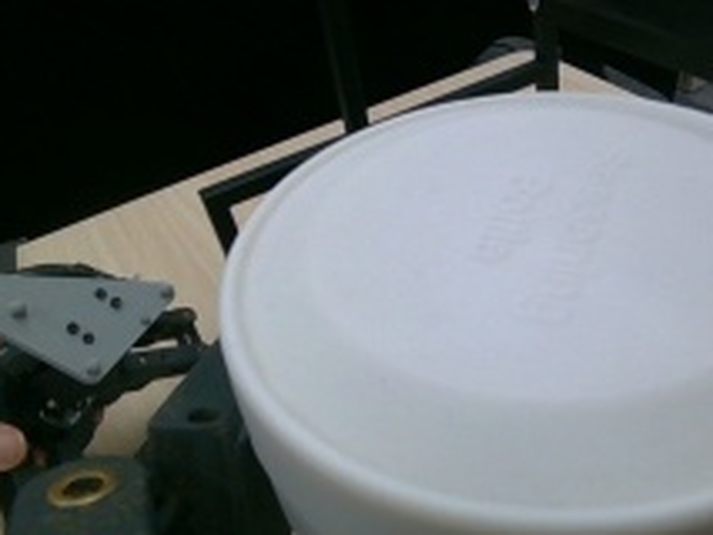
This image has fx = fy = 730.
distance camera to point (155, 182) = 1.480 m
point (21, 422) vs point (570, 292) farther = point (21, 422)
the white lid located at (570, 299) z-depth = 0.064 m
